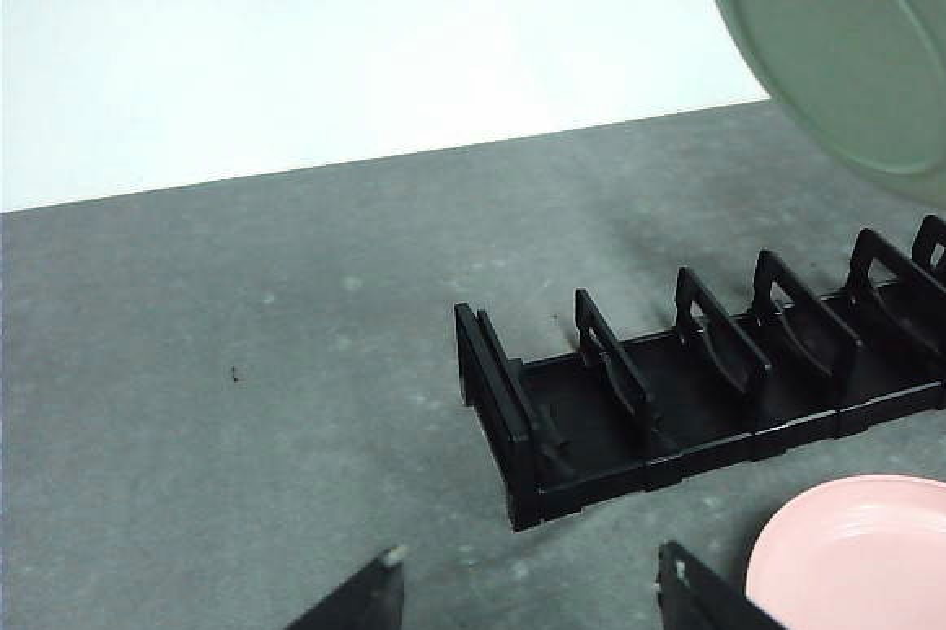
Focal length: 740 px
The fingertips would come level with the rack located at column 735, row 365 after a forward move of 33.7 cm.
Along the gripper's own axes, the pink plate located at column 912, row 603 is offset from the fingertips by 19.6 cm to the right, 16.8 cm down and 21.9 cm forward.
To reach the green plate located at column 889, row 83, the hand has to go right.
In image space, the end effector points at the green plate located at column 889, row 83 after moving up.
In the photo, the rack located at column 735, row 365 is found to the right of the gripper.
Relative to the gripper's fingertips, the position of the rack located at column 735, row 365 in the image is higher.
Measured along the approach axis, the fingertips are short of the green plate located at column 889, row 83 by 16.8 cm.
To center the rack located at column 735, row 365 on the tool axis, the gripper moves 12.6 cm to the right and 7.6 cm down.
